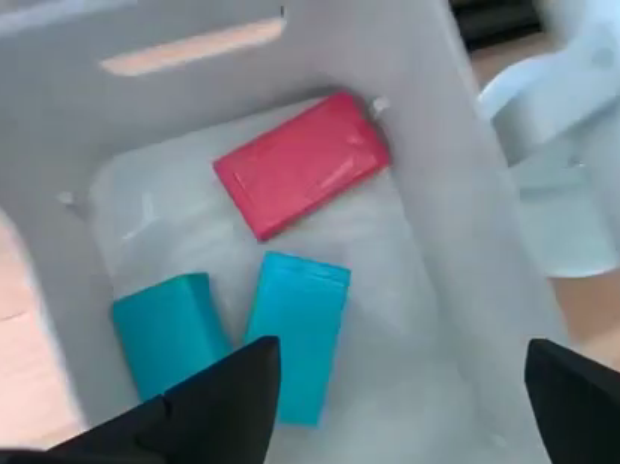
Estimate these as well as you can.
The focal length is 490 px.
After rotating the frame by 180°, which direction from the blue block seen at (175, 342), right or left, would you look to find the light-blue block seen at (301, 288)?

left

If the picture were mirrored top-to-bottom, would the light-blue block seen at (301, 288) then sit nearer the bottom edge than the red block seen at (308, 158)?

no

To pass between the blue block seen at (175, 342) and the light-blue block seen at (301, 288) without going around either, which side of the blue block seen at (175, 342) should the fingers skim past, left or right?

right

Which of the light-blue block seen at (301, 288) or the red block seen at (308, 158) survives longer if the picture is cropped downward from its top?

the light-blue block

